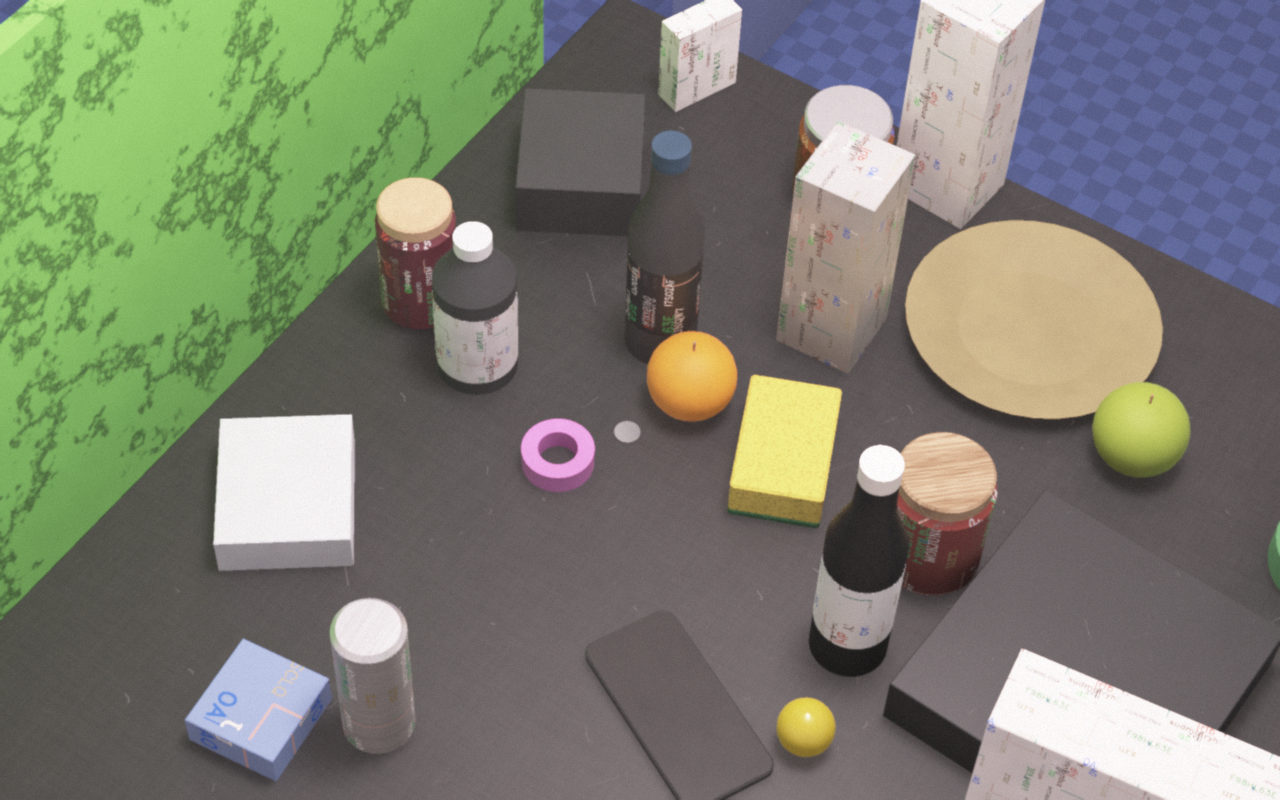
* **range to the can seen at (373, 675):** 162 centimetres.
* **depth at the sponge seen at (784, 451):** 184 centimetres.
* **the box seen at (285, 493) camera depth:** 181 centimetres.
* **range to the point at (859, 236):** 181 centimetres.
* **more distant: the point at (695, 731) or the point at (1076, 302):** The point at (1076, 302).
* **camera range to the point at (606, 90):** 213 centimetres.
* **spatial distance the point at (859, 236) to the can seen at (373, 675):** 51 centimetres.
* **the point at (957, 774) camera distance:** 172 centimetres.
